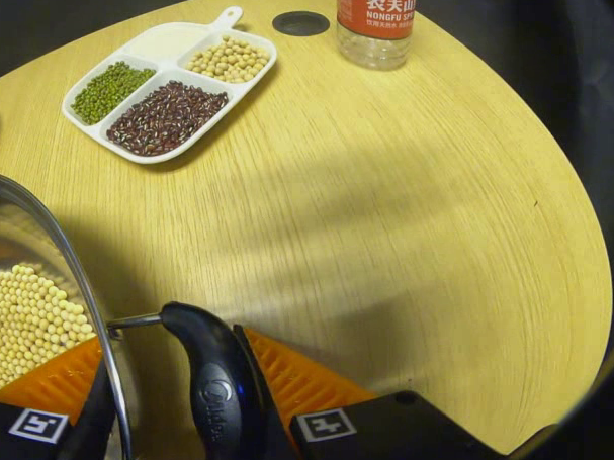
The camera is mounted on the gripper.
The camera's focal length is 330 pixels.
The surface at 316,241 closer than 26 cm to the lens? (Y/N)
Y

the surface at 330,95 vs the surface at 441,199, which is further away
surface at 330,95

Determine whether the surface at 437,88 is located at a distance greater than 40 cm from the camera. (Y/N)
N

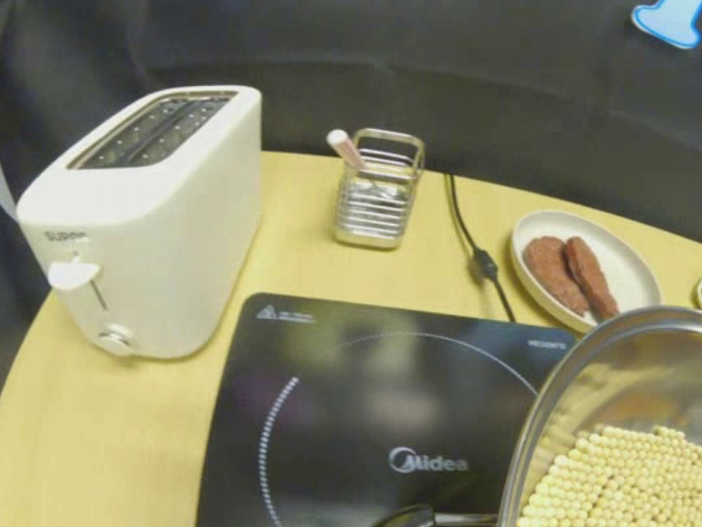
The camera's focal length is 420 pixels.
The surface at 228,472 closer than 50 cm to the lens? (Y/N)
Y

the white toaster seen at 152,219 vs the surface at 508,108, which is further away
surface at 508,108

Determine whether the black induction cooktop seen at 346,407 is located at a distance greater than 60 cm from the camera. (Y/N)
N

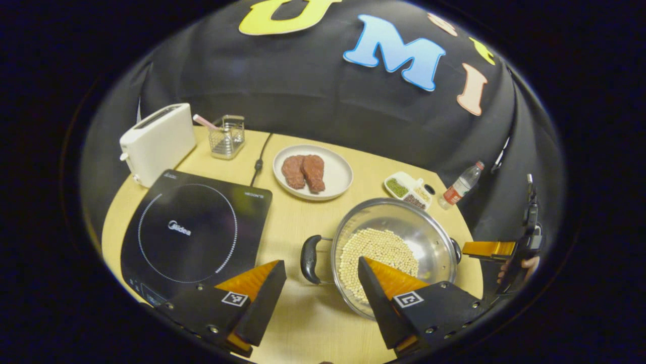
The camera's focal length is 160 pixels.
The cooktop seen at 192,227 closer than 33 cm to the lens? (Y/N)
Y

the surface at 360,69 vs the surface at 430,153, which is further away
surface at 430,153

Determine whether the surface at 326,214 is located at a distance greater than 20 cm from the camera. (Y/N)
Y

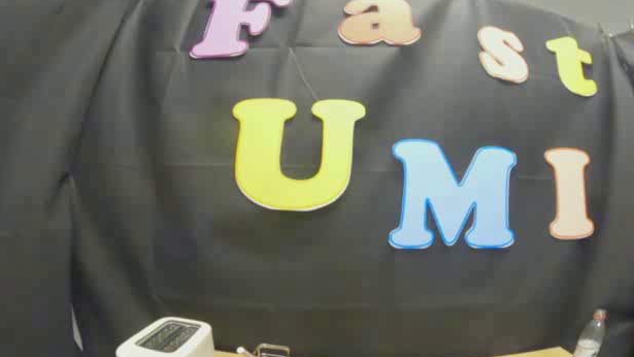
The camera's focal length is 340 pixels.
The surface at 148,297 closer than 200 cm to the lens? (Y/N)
Y

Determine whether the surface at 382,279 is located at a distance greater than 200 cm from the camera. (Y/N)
N

